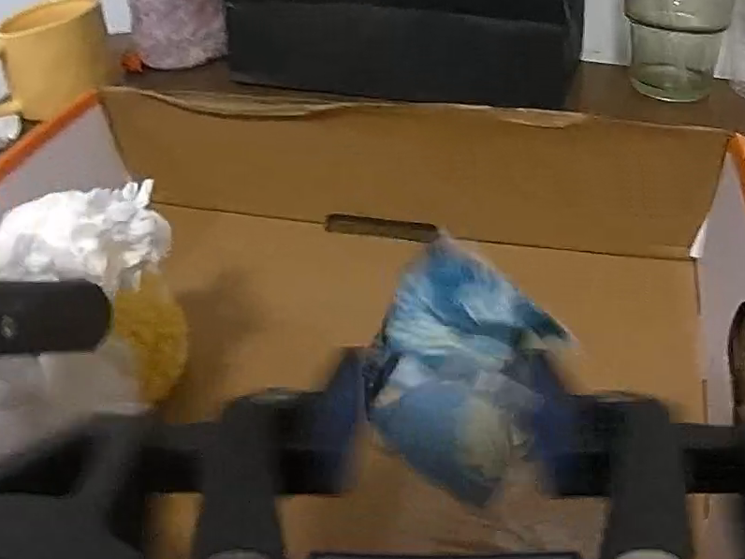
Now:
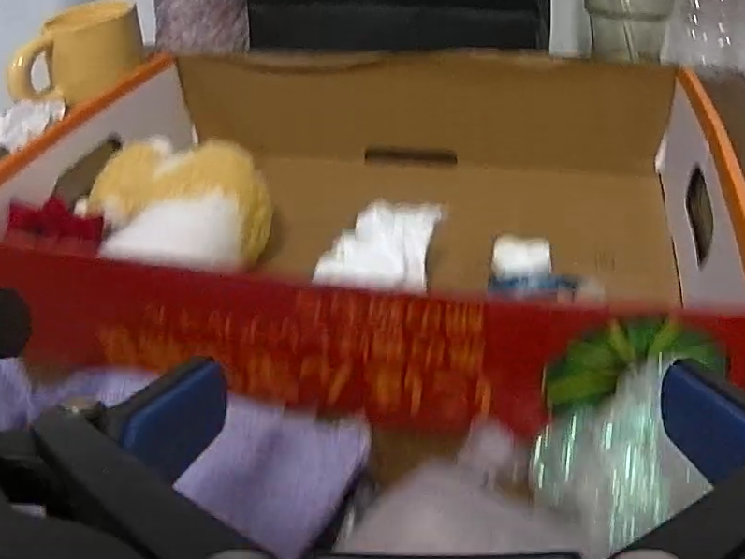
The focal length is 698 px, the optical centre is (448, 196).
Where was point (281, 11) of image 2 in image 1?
[261, 10]
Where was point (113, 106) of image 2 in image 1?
[25, 166]
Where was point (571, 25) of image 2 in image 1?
[609, 28]
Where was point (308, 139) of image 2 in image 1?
[266, 195]
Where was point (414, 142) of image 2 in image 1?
[392, 209]
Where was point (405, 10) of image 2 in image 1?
[404, 15]
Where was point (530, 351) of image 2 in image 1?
out of view
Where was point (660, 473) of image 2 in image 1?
out of view
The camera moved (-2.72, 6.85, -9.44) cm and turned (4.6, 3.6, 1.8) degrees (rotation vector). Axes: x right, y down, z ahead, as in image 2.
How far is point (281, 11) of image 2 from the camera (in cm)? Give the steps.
In image 1: (261, 10)
Lens distortion: too large to triangulate
Depth by eye ~ 58.1 cm
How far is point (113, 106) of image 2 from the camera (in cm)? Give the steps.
In image 1: (25, 166)
Lens distortion: too large to triangulate
Depth by eye ~ 37.7 cm
